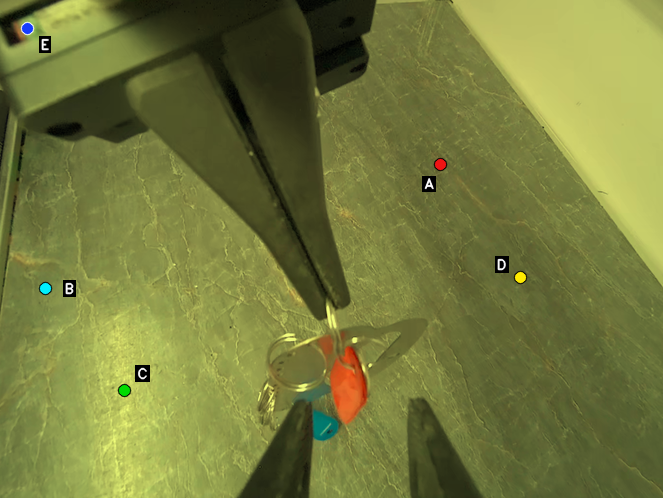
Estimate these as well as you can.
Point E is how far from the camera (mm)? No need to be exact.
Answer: 76
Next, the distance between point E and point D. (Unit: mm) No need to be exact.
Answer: 429
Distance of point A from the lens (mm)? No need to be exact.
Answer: 446
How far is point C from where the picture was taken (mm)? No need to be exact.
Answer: 310
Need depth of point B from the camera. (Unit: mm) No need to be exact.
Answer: 345
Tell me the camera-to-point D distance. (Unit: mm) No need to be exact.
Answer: 380
